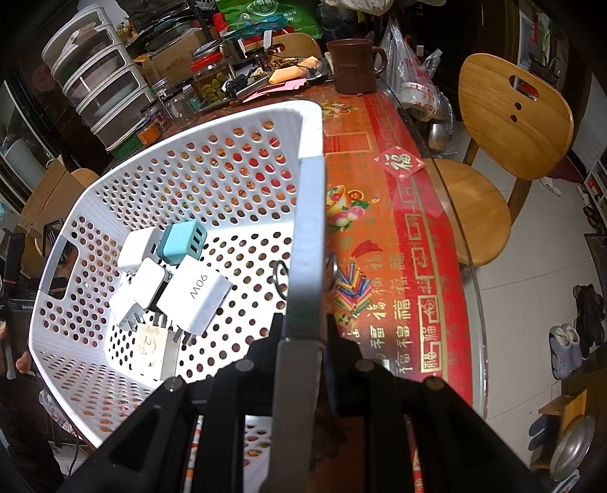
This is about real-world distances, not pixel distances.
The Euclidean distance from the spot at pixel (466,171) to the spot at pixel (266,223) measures 82 centimeters.
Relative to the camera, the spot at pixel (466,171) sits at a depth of 65 centimeters.
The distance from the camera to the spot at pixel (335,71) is 35 centimeters.
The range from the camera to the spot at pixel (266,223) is 23 centimeters.
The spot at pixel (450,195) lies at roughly 62 centimeters from the camera.
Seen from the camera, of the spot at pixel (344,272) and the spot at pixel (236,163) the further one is the spot at pixel (344,272).
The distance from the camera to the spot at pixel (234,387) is 7 centimeters.
